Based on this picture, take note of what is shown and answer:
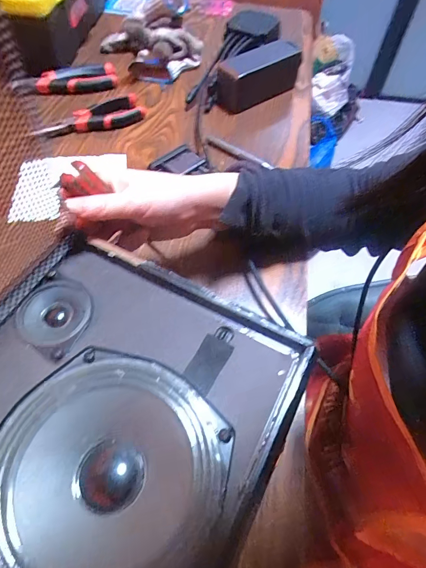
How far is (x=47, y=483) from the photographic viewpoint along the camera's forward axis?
198 mm

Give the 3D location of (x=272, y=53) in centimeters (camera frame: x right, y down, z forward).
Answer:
(8.2, -31.7, 48.8)

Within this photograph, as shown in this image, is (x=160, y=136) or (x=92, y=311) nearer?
(x=92, y=311)

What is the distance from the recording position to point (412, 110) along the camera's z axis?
61.91 inches

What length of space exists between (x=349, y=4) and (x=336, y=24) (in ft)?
0.206

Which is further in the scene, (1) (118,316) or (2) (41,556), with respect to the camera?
(1) (118,316)

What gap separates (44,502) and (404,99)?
6.193 feet

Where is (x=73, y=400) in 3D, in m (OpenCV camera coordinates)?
(-0.085, 0.070, 0.215)

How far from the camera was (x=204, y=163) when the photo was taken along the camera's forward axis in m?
0.443

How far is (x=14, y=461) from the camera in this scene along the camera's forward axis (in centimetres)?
19.7

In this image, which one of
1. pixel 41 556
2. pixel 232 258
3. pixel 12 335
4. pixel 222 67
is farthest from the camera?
pixel 222 67

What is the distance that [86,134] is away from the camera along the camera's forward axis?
487mm

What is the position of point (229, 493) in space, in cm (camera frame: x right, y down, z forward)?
(0.9, 11.1, 18.8)

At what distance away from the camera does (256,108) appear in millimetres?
517

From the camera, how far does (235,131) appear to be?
1.623 feet

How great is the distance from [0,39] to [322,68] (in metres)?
1.414

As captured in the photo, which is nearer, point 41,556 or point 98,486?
point 41,556

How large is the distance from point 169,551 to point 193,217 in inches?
9.07

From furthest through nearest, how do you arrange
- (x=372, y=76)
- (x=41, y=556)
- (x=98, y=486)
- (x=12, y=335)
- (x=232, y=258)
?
(x=372, y=76)
(x=232, y=258)
(x=12, y=335)
(x=98, y=486)
(x=41, y=556)

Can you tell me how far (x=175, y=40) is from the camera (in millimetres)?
525

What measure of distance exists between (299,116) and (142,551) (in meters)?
0.539

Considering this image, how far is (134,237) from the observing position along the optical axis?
30.7 centimetres

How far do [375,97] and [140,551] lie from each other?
1.746 meters
